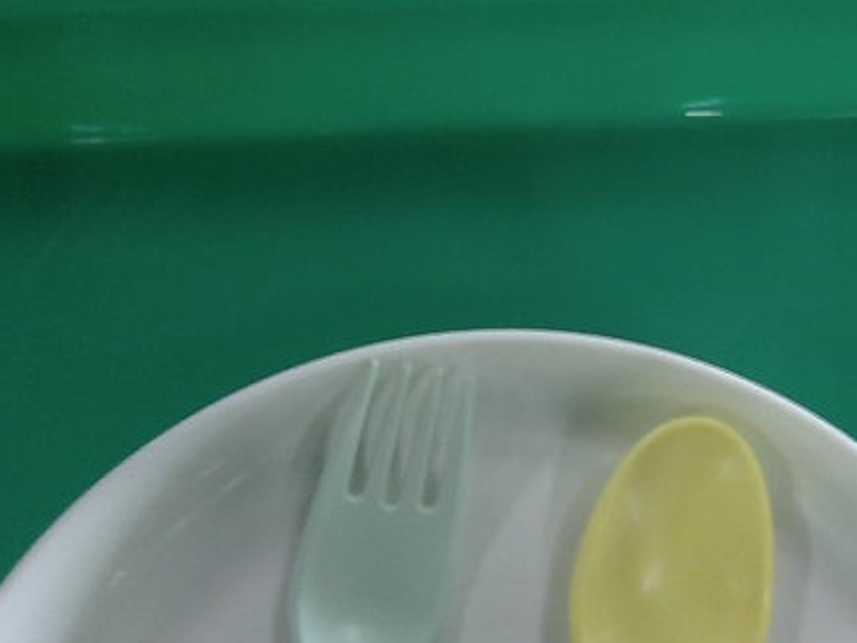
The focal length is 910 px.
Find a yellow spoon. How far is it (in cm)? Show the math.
Pixel: (675, 561)
Edges: (572, 636), (765, 636)
Span in the image = 765 - 572 = 193 px
Physical span ≈ 3.2 cm
Distance = focal length · physical span / span in the image = 910 · 3.2 / 193 = 15.1 cm
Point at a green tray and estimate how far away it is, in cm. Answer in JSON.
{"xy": [846, 158], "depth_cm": 17.0}
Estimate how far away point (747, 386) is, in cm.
14.6
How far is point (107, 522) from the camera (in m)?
0.143
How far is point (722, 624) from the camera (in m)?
0.152
